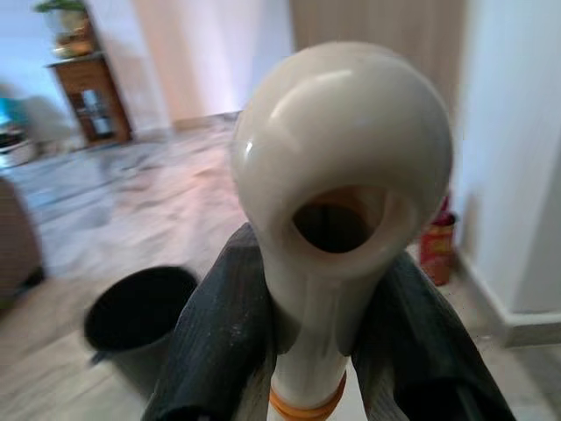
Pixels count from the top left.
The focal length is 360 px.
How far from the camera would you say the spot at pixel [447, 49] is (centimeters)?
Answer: 94.6 centimeters.
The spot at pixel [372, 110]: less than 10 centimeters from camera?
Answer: Yes.
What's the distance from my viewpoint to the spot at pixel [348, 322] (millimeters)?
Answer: 66 millimeters.
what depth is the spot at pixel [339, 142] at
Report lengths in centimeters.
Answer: 5.2 centimeters.
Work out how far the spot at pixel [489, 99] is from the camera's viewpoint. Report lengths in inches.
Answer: 35.0 inches.
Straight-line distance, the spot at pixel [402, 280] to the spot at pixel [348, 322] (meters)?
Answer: 0.014 meters.
